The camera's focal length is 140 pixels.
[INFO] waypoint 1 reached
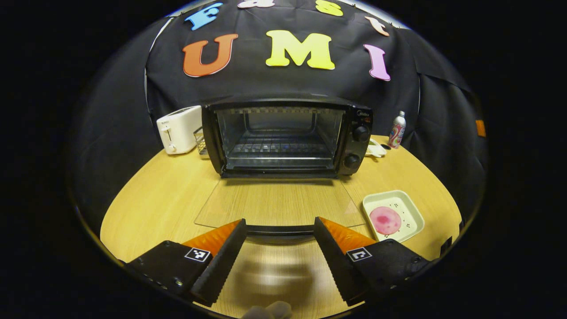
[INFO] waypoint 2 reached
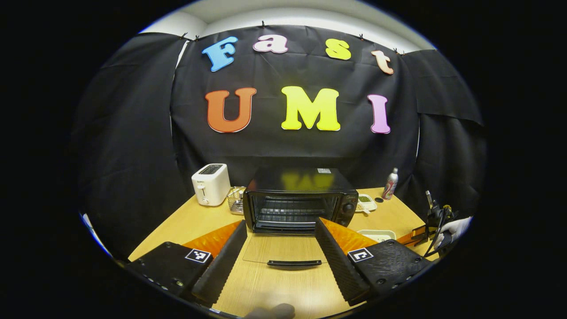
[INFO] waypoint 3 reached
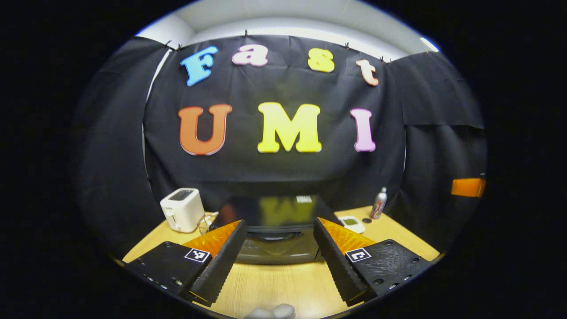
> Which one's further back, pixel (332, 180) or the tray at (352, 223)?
Pixel (332, 180)
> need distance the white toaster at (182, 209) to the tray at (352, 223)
About 67.0 cm
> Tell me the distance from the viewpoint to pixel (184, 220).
About 38.2 cm
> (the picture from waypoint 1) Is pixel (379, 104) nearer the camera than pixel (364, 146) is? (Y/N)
N
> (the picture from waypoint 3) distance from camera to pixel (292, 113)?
About 66.8 cm
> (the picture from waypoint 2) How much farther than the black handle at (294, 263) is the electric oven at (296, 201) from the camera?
About 25.3 cm
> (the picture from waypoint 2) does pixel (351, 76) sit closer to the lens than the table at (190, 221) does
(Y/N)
N
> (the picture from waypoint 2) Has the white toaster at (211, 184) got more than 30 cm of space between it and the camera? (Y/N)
Y
